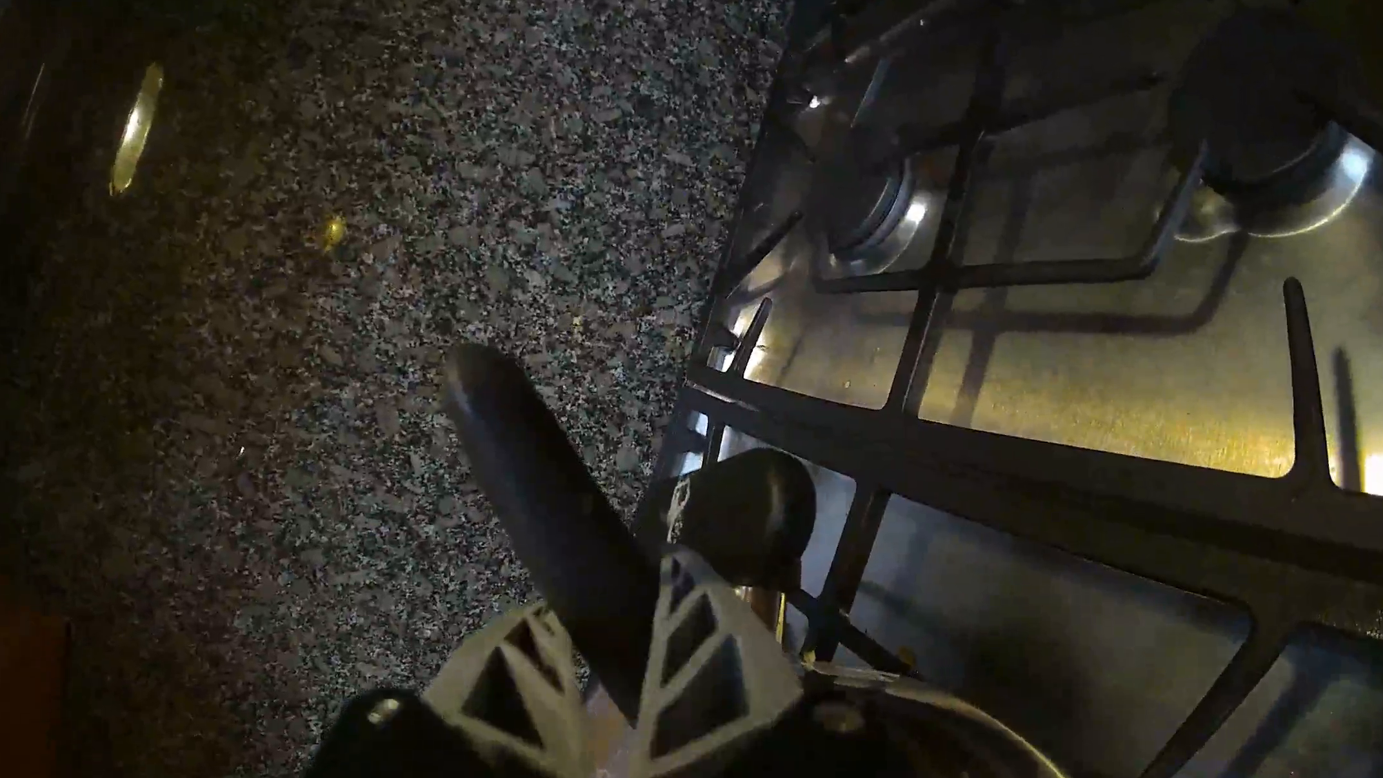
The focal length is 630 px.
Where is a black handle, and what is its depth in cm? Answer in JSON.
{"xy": [587, 564], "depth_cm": 11.1}
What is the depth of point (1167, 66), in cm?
18.2
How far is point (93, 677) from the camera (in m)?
0.46
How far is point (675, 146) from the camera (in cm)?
53.3
